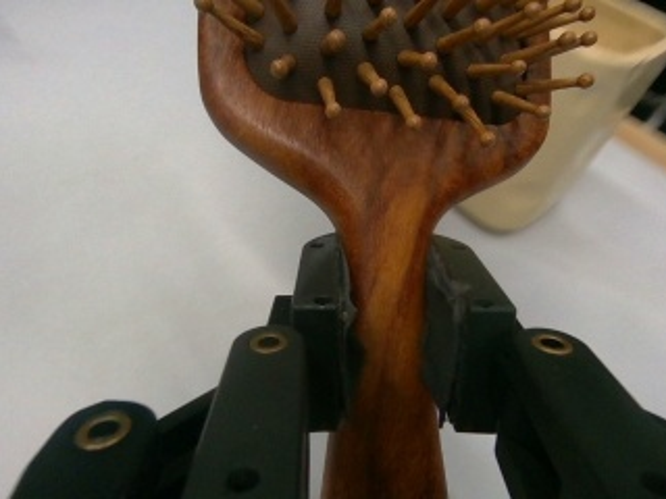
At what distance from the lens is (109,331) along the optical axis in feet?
0.61

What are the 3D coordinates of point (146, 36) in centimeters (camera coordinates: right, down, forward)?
(-13.8, -15.8, 33.5)

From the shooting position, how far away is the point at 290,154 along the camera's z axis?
0.08 metres

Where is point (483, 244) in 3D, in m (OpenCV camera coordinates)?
(0.085, -0.003, 0.254)

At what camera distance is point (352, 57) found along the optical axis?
0.09 metres

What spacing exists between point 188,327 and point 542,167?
181mm

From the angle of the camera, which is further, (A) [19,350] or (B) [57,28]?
(B) [57,28]

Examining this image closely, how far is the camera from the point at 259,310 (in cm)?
20.3

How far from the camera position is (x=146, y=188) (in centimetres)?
23.9

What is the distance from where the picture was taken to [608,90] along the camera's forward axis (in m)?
0.19

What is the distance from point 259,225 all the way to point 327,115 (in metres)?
0.16

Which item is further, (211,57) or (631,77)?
(631,77)

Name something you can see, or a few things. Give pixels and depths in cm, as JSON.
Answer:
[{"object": "cup", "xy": [585, 136], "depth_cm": 20.7}]

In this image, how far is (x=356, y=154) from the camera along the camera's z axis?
84 mm

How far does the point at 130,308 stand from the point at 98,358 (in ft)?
0.08

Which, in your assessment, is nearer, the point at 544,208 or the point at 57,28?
the point at 544,208

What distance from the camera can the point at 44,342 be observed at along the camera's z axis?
0.18m

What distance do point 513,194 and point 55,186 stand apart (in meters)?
0.23
